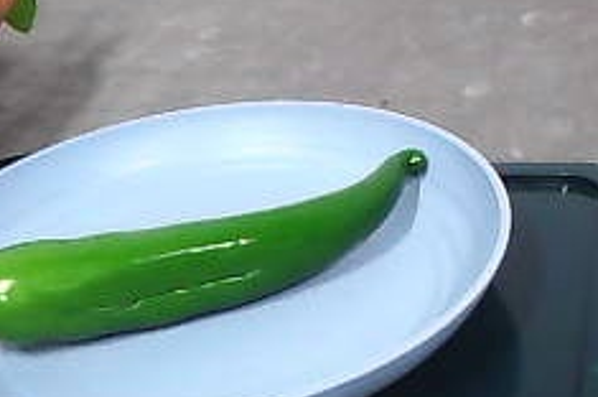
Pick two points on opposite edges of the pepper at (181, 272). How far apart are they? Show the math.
Physical size ≈ 2.9 cm
Edges: (169, 225), (192, 316)
Size in the image = √((192 - 169)² + (316 - 225)²) = 94 px
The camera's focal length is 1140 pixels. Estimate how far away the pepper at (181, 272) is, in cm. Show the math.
Depth = focal length · physical size / size in the image = 1140 · 2.9 / 94 = 35.2 cm
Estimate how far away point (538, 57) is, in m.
0.527
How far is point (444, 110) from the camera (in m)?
0.494
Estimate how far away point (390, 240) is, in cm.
38.8
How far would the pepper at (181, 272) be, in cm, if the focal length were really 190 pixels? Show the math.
Depth = focal length · physical size / size in the image = 190 · 2.9 / 94 = 5.9 cm
